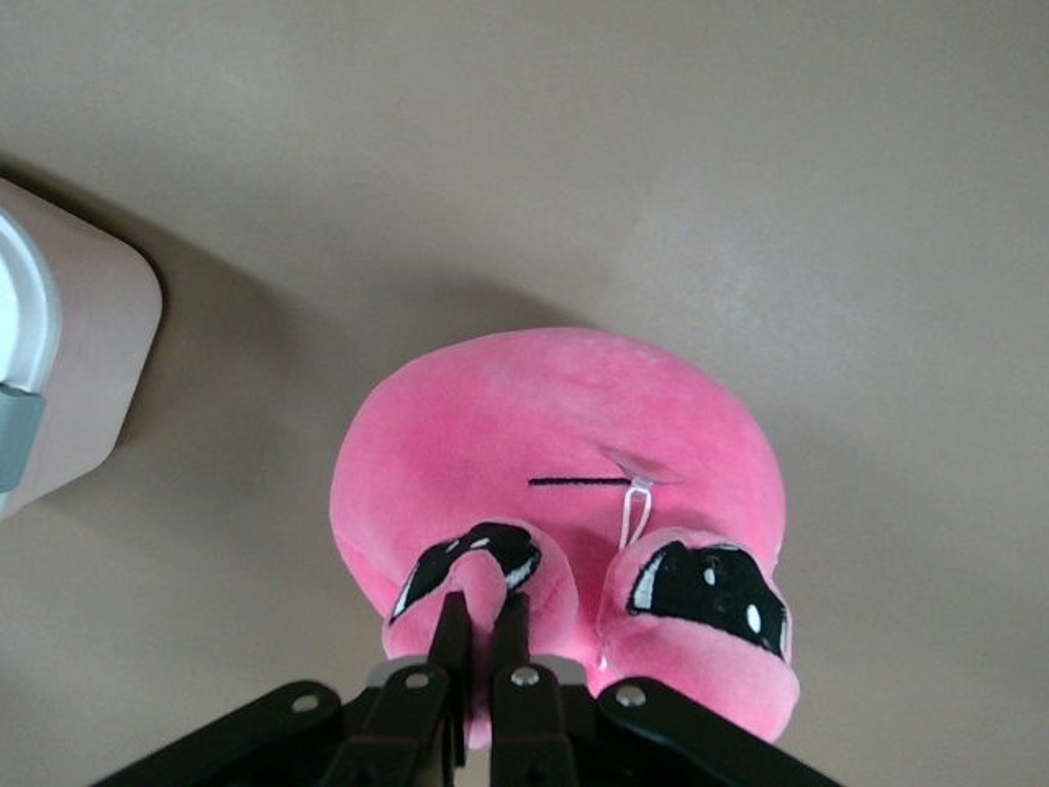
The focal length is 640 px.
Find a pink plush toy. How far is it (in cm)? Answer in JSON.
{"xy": [569, 468], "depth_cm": 21.0}
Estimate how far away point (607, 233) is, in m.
0.44
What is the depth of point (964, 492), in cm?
44.8
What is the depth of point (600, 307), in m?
0.45
